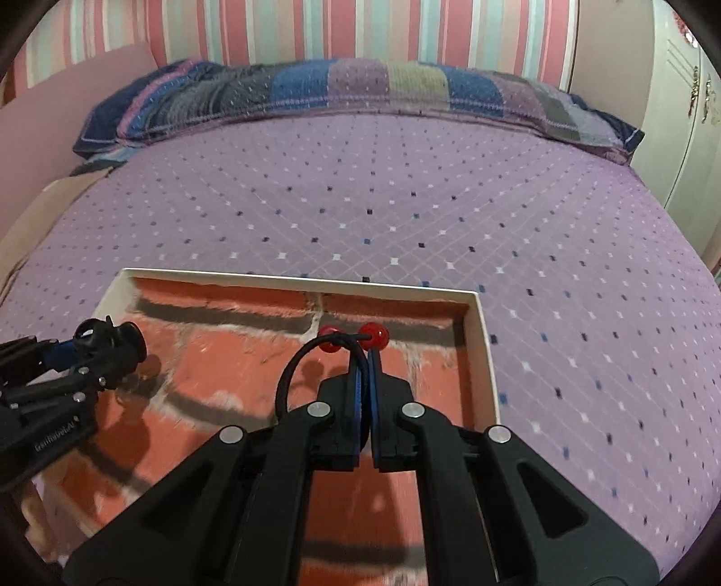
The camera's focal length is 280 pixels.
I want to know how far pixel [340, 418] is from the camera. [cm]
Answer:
Somewhere near 7.8 centimeters.
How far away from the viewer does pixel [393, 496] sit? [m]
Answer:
0.130 meters, roughly.
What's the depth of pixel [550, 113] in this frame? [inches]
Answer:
Approximately 23.5 inches.
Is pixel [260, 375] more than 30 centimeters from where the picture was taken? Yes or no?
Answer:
no
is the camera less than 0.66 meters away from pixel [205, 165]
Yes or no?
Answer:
yes
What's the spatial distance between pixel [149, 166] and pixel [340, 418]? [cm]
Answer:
My estimate is 73.7 centimeters.
